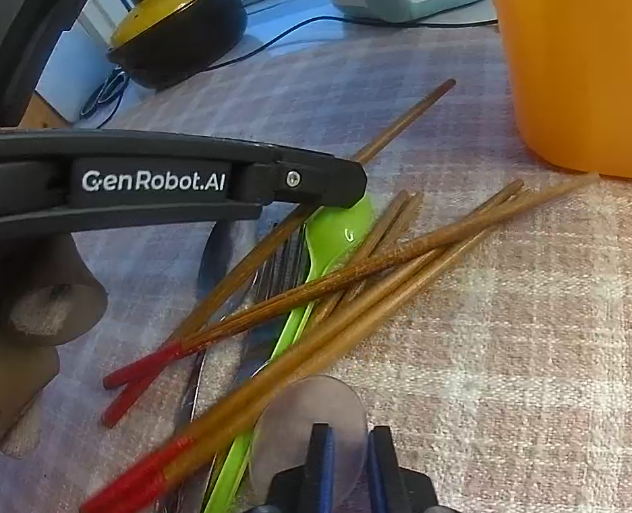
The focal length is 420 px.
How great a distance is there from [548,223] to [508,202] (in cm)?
1.8

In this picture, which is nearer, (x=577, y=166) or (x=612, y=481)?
(x=612, y=481)

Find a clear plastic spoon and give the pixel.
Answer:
[307,433]

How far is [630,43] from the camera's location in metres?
0.091

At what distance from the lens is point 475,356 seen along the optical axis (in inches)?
4.87

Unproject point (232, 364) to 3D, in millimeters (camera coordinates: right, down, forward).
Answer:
(-34, 42, 160)

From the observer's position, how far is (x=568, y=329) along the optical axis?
0.116 meters

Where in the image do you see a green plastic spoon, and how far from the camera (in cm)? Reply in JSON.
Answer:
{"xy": [332, 234], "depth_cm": 16.2}

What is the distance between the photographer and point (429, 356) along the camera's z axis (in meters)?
0.131

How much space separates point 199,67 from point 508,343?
1.344ft

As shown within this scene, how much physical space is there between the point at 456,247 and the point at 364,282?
0.037 m

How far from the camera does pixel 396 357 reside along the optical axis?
0.135 metres

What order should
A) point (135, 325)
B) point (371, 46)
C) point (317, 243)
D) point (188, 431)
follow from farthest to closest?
1. point (371, 46)
2. point (135, 325)
3. point (317, 243)
4. point (188, 431)

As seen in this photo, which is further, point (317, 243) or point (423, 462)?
point (317, 243)

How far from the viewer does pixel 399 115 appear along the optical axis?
0.215 metres

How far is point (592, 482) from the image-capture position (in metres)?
0.085

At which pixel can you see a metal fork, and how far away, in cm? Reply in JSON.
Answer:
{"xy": [285, 270], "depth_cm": 16.6}

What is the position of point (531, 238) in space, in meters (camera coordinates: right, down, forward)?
(0.080, -0.009, 0.141)

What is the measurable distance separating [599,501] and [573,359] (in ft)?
0.150

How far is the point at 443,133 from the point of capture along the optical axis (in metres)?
0.194
